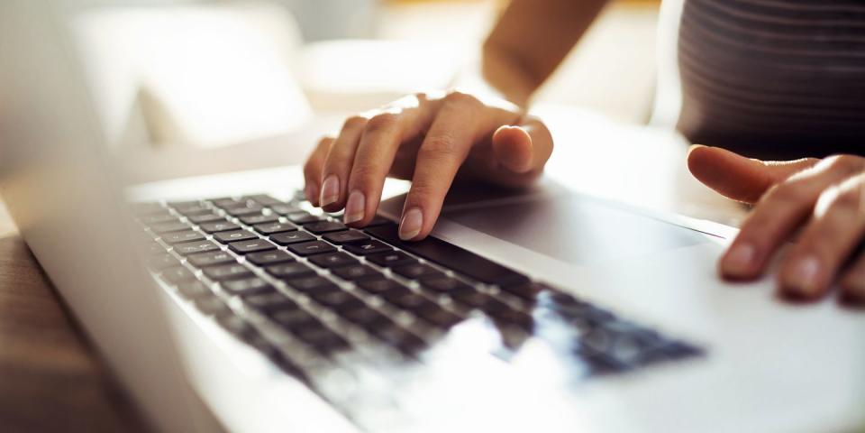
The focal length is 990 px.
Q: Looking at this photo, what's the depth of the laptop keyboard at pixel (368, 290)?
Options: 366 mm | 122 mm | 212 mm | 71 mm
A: 366 mm
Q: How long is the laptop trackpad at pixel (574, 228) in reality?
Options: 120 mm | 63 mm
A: 120 mm
